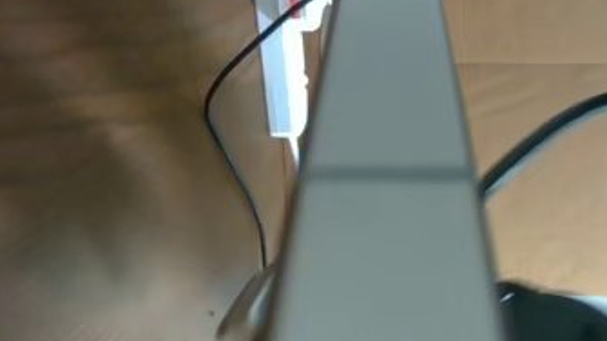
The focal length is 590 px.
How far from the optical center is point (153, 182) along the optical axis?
0.38 m

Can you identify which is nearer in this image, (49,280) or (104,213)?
(49,280)

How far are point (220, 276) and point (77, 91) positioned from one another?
20.7 cm

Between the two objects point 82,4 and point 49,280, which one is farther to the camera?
point 82,4

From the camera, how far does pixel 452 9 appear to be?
882 millimetres

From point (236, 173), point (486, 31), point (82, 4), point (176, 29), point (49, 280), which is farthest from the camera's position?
point (486, 31)

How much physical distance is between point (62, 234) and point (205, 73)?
18.4 cm

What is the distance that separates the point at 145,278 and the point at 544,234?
758 mm

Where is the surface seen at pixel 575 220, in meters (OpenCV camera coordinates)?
(0.451, 0.083, 0.919)

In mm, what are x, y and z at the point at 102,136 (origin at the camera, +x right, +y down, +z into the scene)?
(-104, -17, 335)

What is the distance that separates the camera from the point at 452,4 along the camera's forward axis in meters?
0.88

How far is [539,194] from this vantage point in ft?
3.03

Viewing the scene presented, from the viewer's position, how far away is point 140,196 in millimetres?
371

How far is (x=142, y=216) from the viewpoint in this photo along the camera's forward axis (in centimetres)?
37.1

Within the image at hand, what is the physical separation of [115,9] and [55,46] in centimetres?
5.5

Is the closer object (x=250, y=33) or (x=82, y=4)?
(x=82, y=4)

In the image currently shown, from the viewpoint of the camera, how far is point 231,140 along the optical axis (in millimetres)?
493

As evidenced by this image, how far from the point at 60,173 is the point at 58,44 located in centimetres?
6.1

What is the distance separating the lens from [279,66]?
544 millimetres

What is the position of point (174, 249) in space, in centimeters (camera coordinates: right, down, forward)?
(-8.3, 5.3, 40.8)

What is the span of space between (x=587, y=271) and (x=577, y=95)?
0.31 metres

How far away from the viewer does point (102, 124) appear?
0.34m

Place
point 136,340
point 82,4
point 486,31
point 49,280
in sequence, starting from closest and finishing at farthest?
point 49,280, point 82,4, point 136,340, point 486,31
